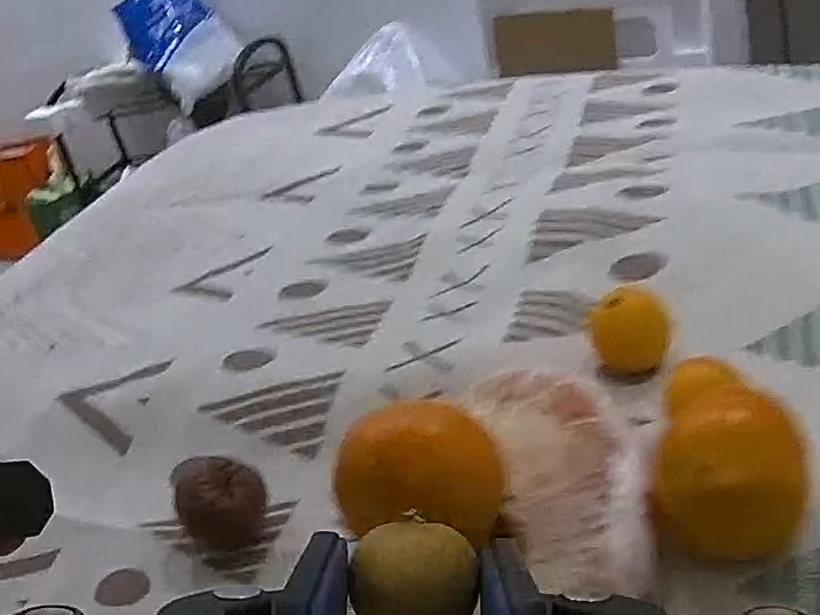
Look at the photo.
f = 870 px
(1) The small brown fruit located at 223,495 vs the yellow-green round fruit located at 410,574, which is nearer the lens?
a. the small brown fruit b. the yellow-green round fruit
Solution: b
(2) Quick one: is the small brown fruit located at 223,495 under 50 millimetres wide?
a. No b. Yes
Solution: b
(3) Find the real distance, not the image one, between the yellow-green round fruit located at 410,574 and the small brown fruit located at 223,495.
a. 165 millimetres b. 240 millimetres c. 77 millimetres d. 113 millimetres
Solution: d
